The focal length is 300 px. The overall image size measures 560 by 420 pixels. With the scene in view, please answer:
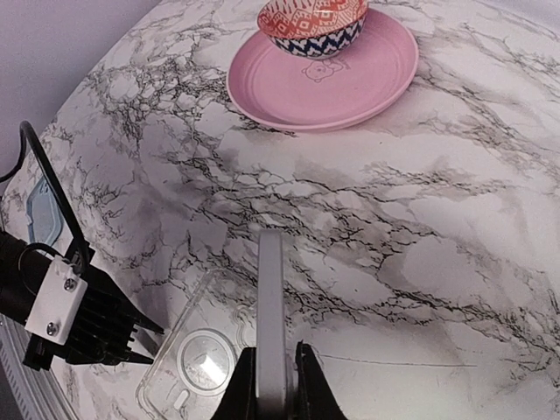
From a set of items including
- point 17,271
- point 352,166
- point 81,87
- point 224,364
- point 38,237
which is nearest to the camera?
point 17,271

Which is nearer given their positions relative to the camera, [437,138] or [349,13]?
[437,138]

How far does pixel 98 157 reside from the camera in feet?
1.233

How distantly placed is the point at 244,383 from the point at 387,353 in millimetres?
149

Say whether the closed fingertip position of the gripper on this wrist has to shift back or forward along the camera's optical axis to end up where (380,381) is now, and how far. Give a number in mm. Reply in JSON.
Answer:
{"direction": "forward", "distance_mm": 79}

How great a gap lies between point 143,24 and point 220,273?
1.962 ft

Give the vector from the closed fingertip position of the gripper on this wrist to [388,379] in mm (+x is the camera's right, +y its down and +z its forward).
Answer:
(77, 64, 78)

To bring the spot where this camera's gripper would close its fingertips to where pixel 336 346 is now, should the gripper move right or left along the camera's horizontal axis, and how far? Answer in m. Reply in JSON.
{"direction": "right", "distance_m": 0.043}

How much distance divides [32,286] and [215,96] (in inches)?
10.83

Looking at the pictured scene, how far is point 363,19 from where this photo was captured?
0.241m

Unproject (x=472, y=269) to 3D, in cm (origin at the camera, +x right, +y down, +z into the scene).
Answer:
(14.3, 4.4, 18.1)

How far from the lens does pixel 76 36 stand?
50.1cm

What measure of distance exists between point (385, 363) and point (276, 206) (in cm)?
15.0

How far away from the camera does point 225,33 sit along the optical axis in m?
0.395

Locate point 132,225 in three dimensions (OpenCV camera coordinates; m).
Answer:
(-0.149, 0.019, 0.299)

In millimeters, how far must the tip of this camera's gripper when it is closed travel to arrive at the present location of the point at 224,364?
142

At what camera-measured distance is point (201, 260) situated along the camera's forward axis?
255mm

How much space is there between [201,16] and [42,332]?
52.4 cm

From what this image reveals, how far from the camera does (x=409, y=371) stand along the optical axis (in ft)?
0.554

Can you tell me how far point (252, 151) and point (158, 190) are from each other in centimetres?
10.9

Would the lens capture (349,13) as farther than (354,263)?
Yes

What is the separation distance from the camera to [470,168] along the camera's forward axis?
208 mm

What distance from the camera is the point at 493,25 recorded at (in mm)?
254

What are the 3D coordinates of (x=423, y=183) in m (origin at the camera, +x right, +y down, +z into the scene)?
(0.119, -0.019, 0.217)

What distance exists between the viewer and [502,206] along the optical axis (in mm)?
187

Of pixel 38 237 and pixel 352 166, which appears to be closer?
pixel 352 166

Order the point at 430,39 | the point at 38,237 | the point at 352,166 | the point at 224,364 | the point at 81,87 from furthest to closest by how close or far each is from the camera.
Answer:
1. the point at 81,87
2. the point at 38,237
3. the point at 430,39
4. the point at 352,166
5. the point at 224,364
